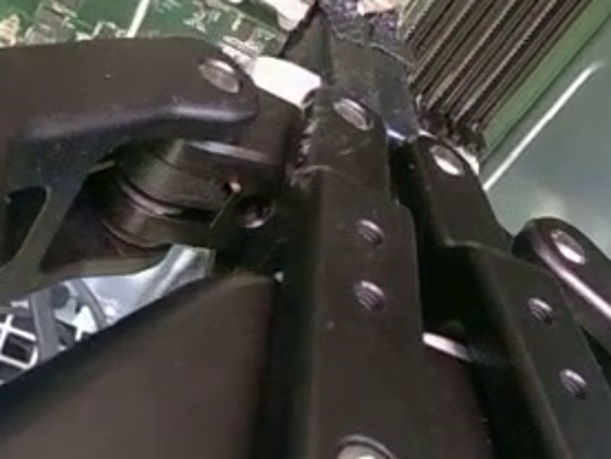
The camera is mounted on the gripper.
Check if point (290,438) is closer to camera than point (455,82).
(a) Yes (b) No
a
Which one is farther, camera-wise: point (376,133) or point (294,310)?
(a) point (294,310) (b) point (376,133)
b
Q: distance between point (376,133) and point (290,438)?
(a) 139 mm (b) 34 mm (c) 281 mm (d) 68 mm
d
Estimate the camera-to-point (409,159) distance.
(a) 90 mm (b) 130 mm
b
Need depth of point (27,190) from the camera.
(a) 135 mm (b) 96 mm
b
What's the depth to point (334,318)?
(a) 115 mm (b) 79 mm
b
